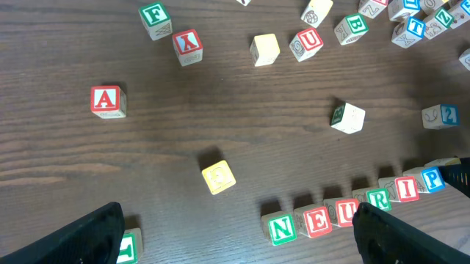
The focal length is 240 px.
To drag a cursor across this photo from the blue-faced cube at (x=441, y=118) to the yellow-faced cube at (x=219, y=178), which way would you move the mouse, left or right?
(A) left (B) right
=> A
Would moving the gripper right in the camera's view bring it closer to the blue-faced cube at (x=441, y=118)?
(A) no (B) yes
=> B
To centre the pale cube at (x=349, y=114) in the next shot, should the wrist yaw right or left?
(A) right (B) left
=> A
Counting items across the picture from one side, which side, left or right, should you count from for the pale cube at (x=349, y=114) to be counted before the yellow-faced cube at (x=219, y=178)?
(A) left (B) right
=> B
